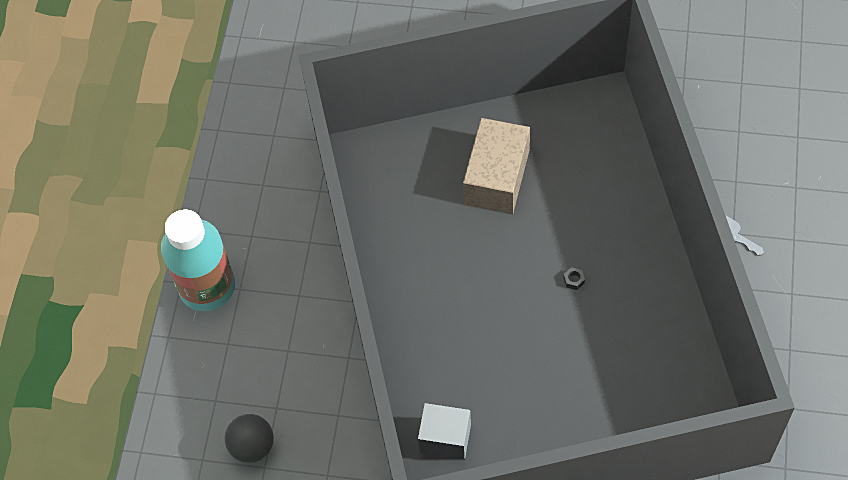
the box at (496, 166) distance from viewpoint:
132 cm.
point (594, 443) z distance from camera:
112 cm.
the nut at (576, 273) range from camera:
131 cm.
